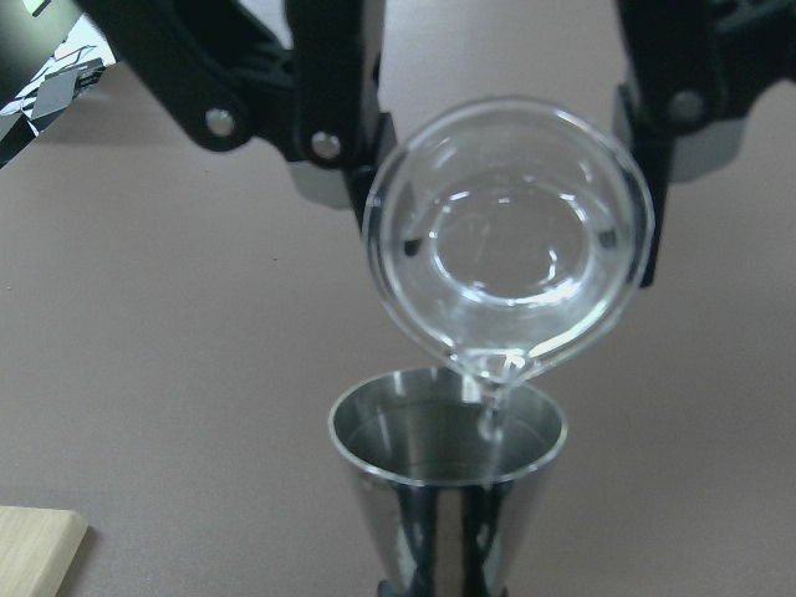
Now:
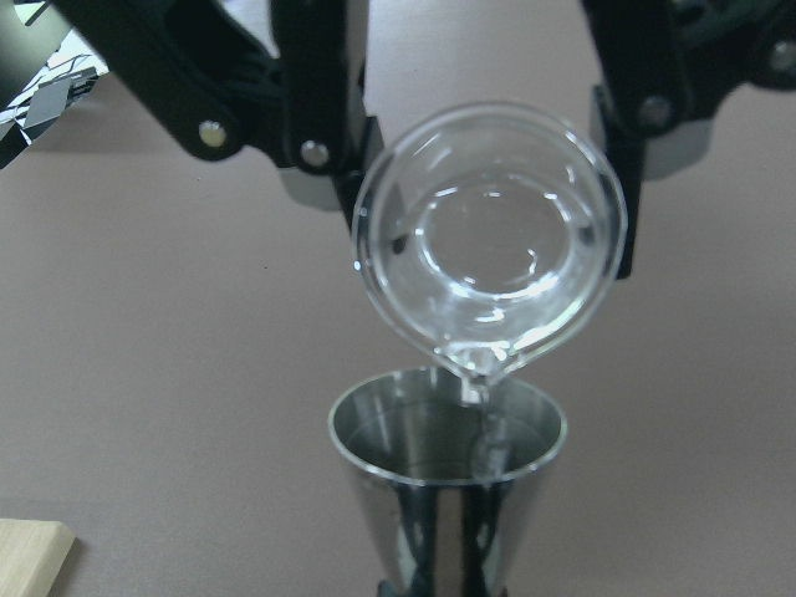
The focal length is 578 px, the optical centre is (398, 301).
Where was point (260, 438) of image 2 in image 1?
[270, 430]
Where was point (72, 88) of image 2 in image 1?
[79, 80]
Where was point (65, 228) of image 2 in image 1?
[74, 219]
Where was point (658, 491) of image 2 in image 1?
[664, 486]
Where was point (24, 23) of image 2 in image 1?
[31, 13]
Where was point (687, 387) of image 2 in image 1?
[693, 383]
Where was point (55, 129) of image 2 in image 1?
[62, 121]
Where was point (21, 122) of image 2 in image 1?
[28, 113]
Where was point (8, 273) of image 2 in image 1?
[17, 263]
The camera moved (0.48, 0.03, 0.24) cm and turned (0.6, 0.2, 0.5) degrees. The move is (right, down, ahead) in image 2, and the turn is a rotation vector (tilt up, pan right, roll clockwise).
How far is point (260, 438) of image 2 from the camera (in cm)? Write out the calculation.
Same point in image 1: (270, 430)
Lens distortion: small
With the camera's turn undone = (270, 430) rotated by (-0.6, -0.2, -0.5) degrees = (269, 438)
Shift in x = 269 - 260 = 9 px, too small to triangulate
Depth ~ 34.5 cm
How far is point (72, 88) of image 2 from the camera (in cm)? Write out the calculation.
Same point in image 1: (79, 80)
Lens distortion: small
With the camera's turn undone = (79, 80) rotated by (-0.6, -0.2, -0.5) degrees = (76, 89)
Shift in x = 76 - 72 = 4 px, too small to triangulate
Depth ~ 90.4 cm
